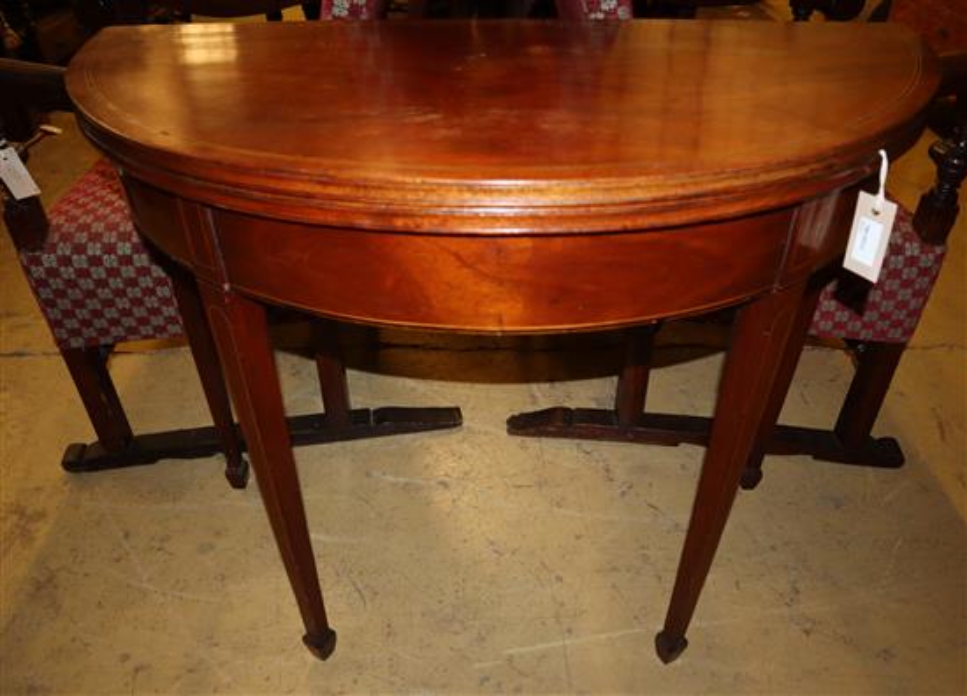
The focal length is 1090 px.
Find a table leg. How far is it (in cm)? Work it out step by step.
Position in the image: (728, 449)
Endpoints: (665, 659), (781, 290)
Size in the image = sqrt((781 - 665)^2 + (659 - 290)^2) = 387 px
Physical size ≈ 46.4 cm
Distance from the camera = focal length * physical size / size in the image = 1090 * 46.4 / 387 = 130.7 cm
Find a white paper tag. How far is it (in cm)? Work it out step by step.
Position in the image: (869, 236)
Endpoints: (862, 275), (876, 197)
Size in the image = sqrt((876 - 862)^2 + (275 - 197)^2) = 79 px
Physical size ≈ 8.3 cm
Distance from the camera = focal length * physical size / size in the image = 1090 * 8.3 / 79 = 114.5 cm
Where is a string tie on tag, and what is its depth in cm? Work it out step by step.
Position in the image: (881, 181)
Endpoints: (878, 213), (885, 150)
Size in the image = sqrt((885 - 878)^2 + (213 - 150)^2) = 63 px
Physical size ≈ 6.5 cm
Distance from the camera = focal length * physical size / size in the image = 1090 * 6.5 / 63 = 112.5 cm
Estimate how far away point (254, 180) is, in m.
1.05
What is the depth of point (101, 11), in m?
1.92
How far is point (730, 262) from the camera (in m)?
1.11
